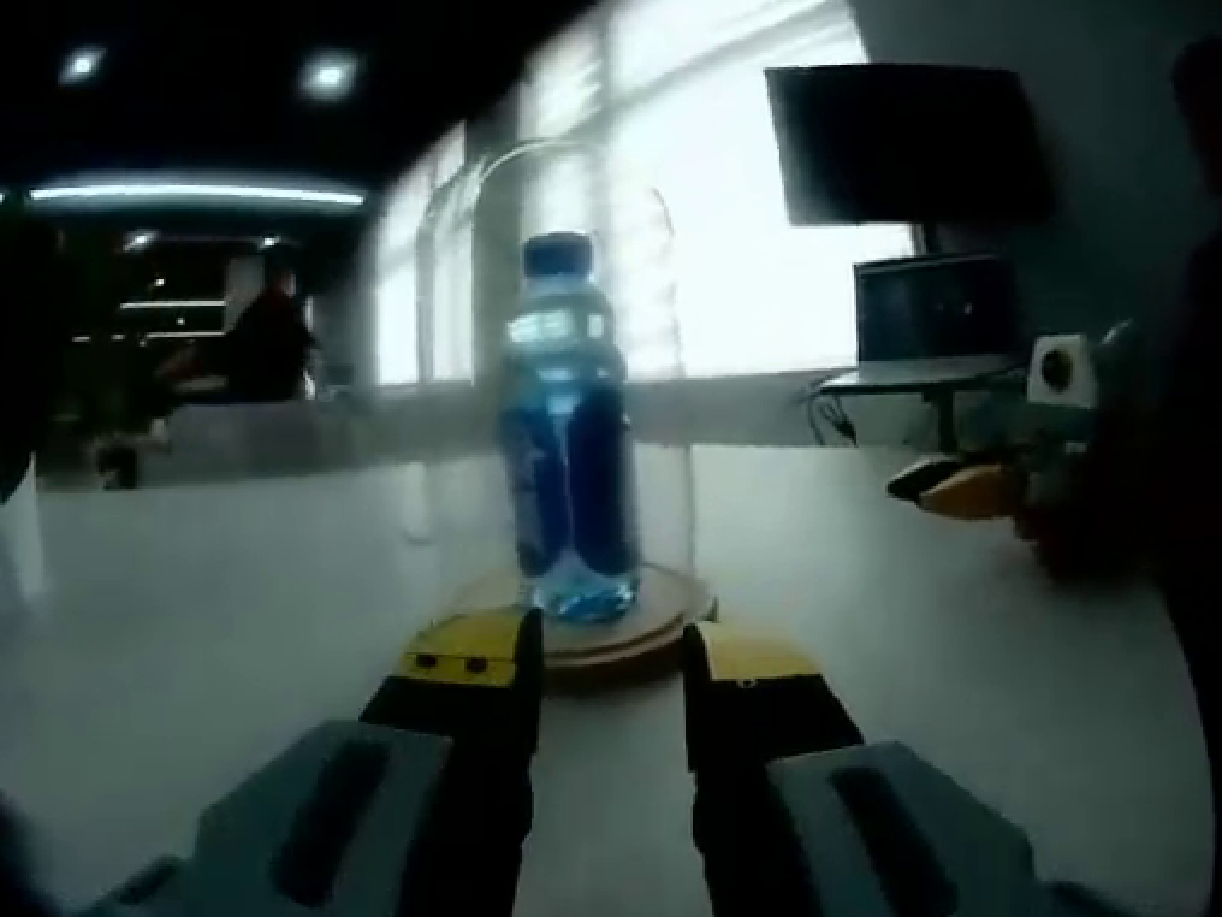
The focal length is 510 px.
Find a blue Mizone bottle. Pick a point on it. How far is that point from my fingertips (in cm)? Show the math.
Where the fingertips would meet: at (629, 597), depth ≈ 12.4 cm
Blue Mizone bottle: at (571, 444), depth ≈ 25.1 cm
Forward = object depth - fingertip depth = 25.1 - 12.4 = 12.7 cm
Right of the fingertips ≈ -3.1 cm
Down from the fingertips ≈ -2.9 cm
Distance = sqrt(forward^2 + right^2 + down^2) = sqrt(12.7^2 + (-3.1)^2 + (-2.9)^2) = 13.4 cm
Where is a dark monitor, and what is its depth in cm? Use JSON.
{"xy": [903, 143], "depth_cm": 83.7}
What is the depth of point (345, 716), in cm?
16.9
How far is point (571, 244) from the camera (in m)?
0.263
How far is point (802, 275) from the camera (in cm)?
144.4
